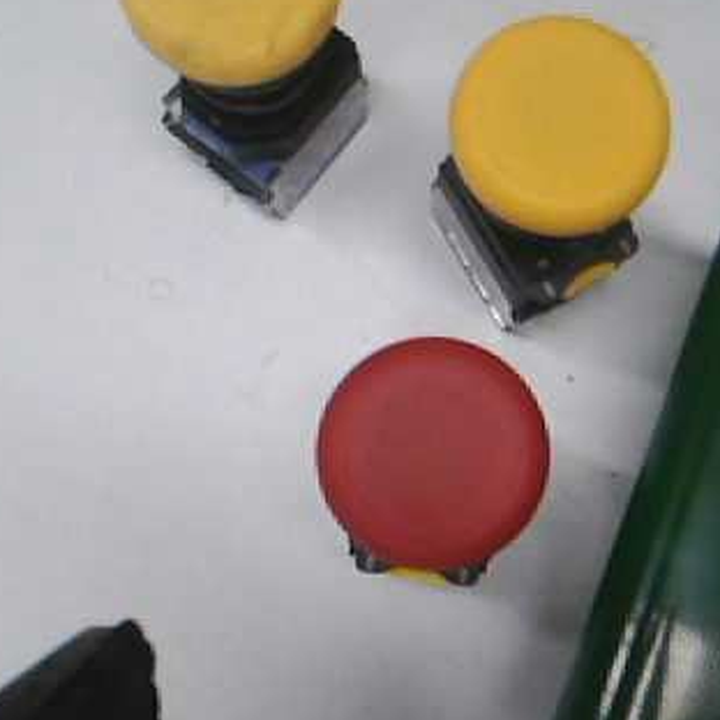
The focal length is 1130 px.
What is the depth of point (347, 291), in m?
0.26
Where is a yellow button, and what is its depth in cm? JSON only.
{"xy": [561, 121], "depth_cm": 19.3}
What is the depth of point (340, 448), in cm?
18.3
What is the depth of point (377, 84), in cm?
27.0
